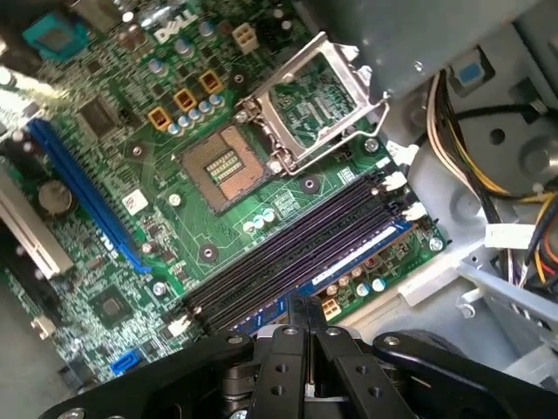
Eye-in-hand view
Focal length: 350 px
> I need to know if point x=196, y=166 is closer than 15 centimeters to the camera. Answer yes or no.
No
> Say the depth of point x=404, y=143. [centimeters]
Roughly 21.5 centimeters
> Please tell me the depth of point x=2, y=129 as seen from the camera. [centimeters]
Roughly 20.7 centimeters
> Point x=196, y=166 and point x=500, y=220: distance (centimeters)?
Roughly 18.5 centimeters
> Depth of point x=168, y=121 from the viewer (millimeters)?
Roughly 199 millimeters
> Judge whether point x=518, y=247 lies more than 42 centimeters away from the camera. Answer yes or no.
No
